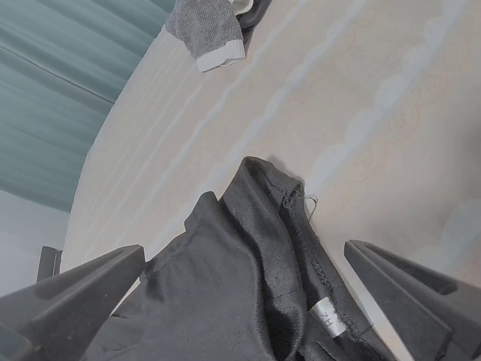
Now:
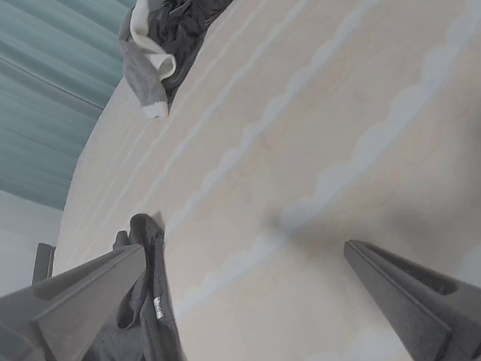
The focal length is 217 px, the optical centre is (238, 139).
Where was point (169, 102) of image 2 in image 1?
[245, 41]
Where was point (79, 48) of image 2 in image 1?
[90, 38]
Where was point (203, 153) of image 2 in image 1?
[353, 66]
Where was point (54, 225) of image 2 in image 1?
[59, 228]
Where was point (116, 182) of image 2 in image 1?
[156, 157]
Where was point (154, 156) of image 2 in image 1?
[234, 103]
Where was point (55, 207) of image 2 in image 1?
[60, 209]
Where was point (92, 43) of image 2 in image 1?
[104, 33]
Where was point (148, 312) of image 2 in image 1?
[310, 333]
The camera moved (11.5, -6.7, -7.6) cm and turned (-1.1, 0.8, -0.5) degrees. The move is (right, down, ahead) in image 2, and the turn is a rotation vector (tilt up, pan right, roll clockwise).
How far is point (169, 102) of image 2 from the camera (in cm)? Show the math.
Same point in image 1: (245, 41)
Lens distortion: small
Corrected for the turn = (245, 41) rotated by (1.1, -0.8, 0.5) degrees = (243, 36)
Disparity in x = 243 - 169 = 74 px
Pixels from centre = 243 - 238 = 5 px
Depth = (focal length * move right - pixels from centre * move ahead) / disparity = (217 * 11.5 - 5 * (-7.6)) / 74 = (2495.5 - (-38)) / 74 = 2533.5 / 74 = 34.2 cm
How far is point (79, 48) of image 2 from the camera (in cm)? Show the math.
Same point in image 1: (90, 38)
Lens distortion: too large to triangulate
Estimated depth: about 125.4 cm
